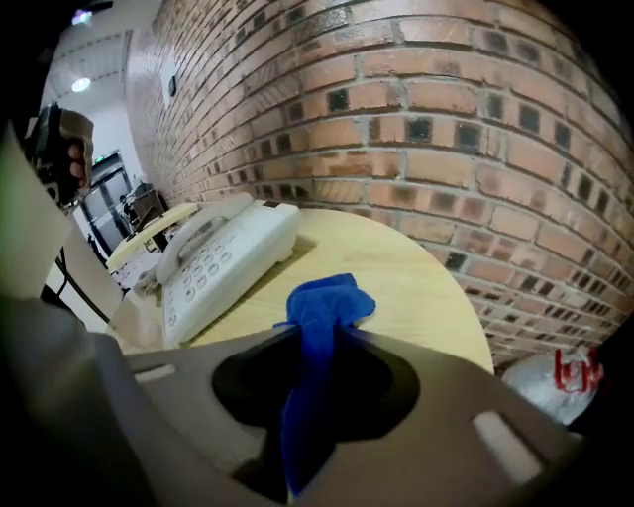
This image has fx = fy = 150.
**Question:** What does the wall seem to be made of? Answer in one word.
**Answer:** Brick

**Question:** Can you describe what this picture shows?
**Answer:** A gripper holds a blue cloth over a pale round-edged table with a white corded phone on it, beside a brick wall.

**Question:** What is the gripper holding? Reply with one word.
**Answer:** Cloth

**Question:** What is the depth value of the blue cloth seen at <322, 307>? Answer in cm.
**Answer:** From the viewpoint of this photo, the blue cloth seen at <322, 307> is 10.7 centimetres away.

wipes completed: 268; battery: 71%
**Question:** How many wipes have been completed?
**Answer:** 268 wipes have been completed.

